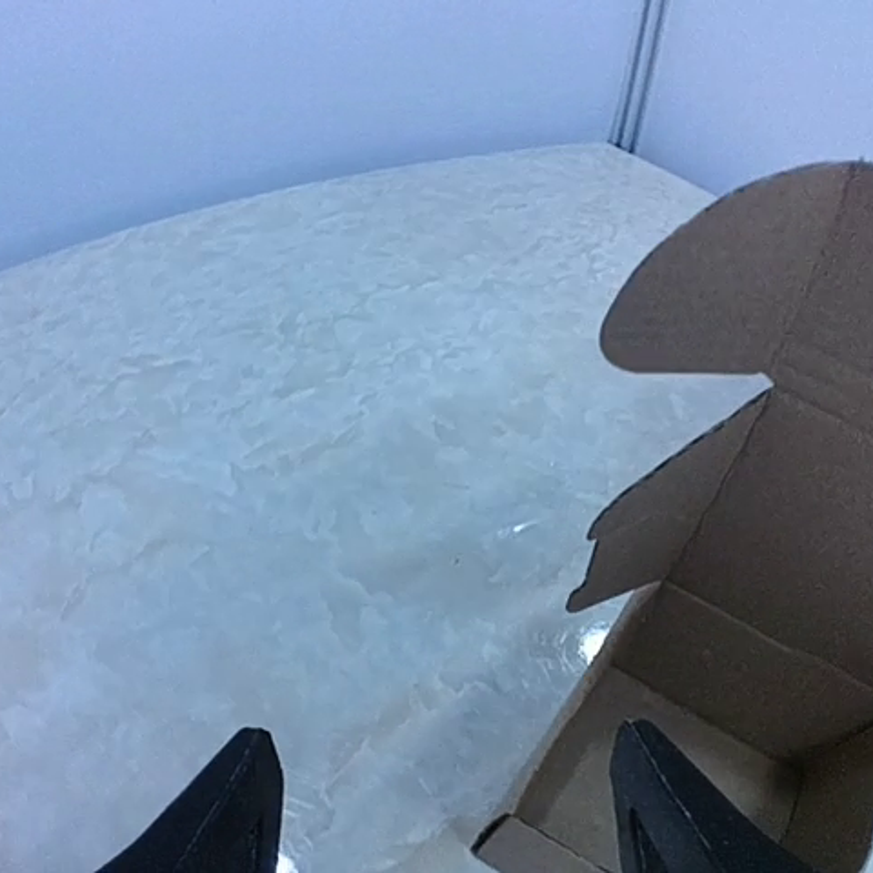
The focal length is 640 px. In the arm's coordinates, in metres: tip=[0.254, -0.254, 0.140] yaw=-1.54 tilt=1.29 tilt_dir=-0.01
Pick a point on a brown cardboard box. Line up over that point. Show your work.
Brown cardboard box: at (817, 559)
Going straight down, the gripper lands: below the picture
Offset right in the picture ≈ 0.113 m
Offset up in the picture ≈ 0.058 m
Picture right, in the arm's axes = (cos(yaw), sin(yaw)) = (cos(-1.54), sin(-1.54)) = (0.031, -1.000)
Picture up, in the arm's axes = (-sin(yaw), cos(yaw)) = (1.000, 0.031)
Move = offset right × picture right + offset up × picture up = 0.113 × (0.031, -1.000) + 0.058 × (1.000, 0.031) = (0.062, -0.111) m
Goal = tip + move = (0.254, -0.254) + (0.062, -0.111) = (0.316, -0.365) m
Distance to move = √(0.062² + (-0.111)²) = 0.127 m
Already lined up (within 0.02 m)? 0.127 ≥ 0.02, so no
